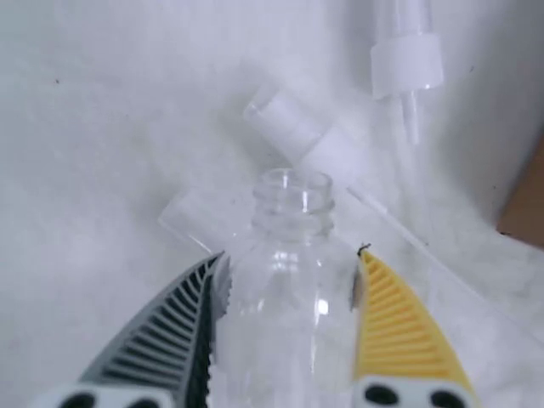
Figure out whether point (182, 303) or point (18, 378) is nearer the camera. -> Point (182, 303).
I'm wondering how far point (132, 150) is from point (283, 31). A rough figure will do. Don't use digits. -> Three inches.
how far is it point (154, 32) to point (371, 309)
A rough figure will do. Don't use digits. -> Five inches.
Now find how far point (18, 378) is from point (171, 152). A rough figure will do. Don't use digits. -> Four inches.
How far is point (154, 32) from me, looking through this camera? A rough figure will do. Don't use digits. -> Five inches.
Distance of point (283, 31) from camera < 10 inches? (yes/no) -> Yes.
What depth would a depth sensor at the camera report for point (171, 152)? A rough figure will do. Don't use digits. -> Six inches.
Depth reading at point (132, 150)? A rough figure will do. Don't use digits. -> Six inches.
